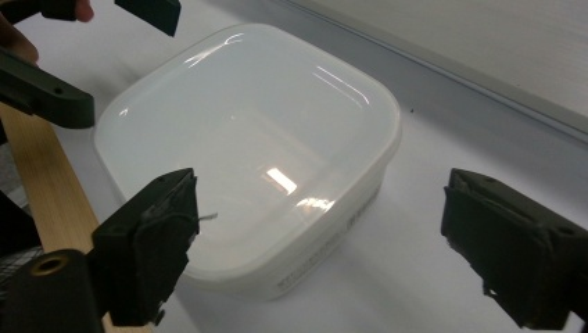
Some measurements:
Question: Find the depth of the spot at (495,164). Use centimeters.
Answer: 17.3 cm

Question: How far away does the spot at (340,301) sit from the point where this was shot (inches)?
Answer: 5.8 in

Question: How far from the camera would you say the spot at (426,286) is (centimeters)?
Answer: 14.5 cm

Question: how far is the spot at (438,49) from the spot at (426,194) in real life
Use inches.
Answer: 4.2 in

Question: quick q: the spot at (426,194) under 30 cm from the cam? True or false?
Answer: True

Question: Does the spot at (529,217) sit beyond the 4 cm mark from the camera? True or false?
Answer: True

